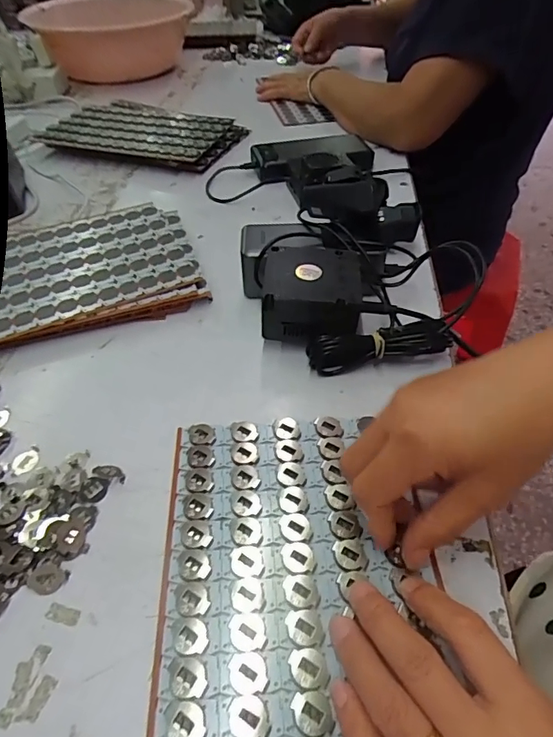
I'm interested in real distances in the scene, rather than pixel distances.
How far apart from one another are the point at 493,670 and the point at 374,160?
58.4cm

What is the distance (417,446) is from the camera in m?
0.223

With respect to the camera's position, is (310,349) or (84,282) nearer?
(310,349)

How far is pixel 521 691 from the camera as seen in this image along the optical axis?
18.6 cm

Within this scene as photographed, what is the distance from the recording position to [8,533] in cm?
27.9

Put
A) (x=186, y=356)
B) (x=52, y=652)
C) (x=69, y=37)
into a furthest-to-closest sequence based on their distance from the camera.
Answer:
(x=69, y=37) → (x=186, y=356) → (x=52, y=652)

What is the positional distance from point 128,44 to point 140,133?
0.342 metres

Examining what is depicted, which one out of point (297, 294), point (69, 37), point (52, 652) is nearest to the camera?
point (52, 652)

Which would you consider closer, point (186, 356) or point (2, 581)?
point (2, 581)

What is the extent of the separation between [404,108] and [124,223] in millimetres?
451

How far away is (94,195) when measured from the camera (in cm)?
59.1

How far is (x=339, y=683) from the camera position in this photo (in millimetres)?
221

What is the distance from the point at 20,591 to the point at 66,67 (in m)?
0.977

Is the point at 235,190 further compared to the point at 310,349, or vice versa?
the point at 235,190

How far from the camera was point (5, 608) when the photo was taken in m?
0.256

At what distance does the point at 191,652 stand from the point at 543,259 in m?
1.976

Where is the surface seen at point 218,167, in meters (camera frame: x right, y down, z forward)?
(-0.077, -0.269, 0.617)

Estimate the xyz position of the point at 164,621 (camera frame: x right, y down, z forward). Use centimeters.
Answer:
(-6.0, 13.6, 24.8)

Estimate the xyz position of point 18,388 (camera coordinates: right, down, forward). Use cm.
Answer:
(-20.4, 1.6, 36.6)

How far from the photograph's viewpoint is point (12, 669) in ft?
0.778

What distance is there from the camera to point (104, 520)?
290 millimetres

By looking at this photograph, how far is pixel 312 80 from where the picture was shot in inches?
30.98

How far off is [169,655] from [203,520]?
0.236ft
